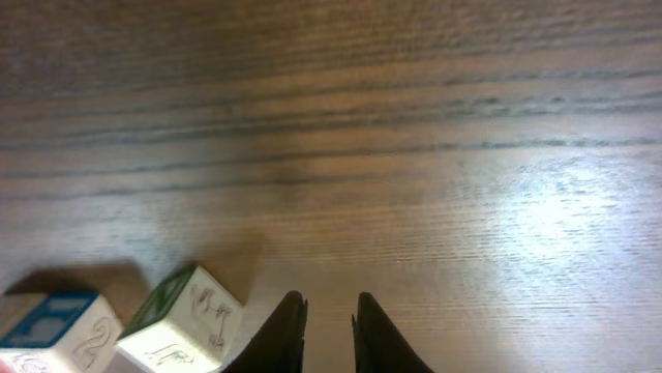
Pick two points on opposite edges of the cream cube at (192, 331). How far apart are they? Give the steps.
Real span ≈ 3.9 cm
Opposite edges: (147, 301), (225, 354)
Apparent span = √((225 - 147)² + (354 - 301)²) = 94 px
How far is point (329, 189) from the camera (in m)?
0.119
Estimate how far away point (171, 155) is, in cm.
11.9
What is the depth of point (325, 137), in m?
0.110
